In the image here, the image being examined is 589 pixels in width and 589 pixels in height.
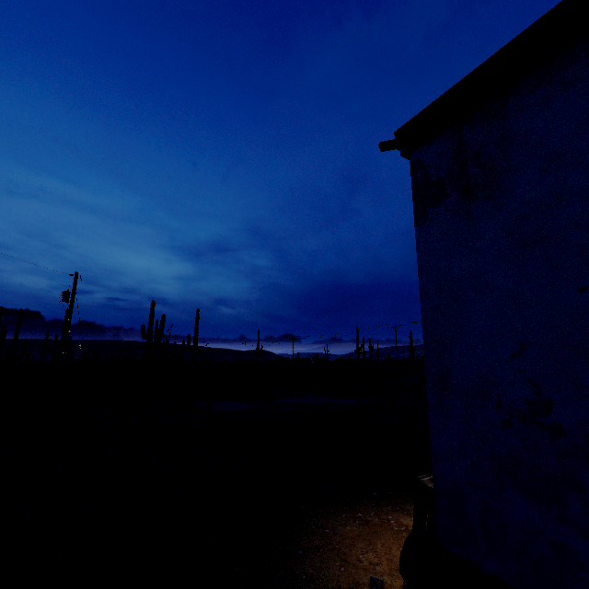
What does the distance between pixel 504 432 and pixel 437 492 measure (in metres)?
0.73

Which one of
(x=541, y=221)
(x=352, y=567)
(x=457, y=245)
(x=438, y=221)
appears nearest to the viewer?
(x=541, y=221)

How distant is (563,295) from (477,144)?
1.26 m

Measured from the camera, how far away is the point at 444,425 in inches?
86.0

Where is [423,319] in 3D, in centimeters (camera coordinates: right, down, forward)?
(107, 21, 243)

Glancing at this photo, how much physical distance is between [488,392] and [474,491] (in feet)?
2.20

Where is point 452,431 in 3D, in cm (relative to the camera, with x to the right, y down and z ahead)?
(114, 99, 213)

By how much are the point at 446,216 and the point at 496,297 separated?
29.9 inches

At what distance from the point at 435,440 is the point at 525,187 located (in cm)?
188

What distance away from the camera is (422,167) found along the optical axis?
261 centimetres

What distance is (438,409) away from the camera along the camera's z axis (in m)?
2.24

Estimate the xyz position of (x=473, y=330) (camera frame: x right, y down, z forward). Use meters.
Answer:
(1.27, 0.26, 2.08)

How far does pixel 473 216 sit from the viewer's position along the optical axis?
7.13 ft

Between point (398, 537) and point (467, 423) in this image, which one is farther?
point (398, 537)

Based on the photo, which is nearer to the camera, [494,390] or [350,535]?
[494,390]

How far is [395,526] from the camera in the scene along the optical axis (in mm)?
3906

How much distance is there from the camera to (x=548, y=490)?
1646 millimetres

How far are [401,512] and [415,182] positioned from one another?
178 inches

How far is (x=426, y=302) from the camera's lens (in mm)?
2428

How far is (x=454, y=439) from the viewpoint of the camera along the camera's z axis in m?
2.12

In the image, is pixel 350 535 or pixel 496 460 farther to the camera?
pixel 350 535

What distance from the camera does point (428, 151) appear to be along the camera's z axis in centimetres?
257

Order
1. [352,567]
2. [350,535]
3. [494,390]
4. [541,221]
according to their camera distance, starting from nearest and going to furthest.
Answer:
1. [541,221]
2. [494,390]
3. [352,567]
4. [350,535]
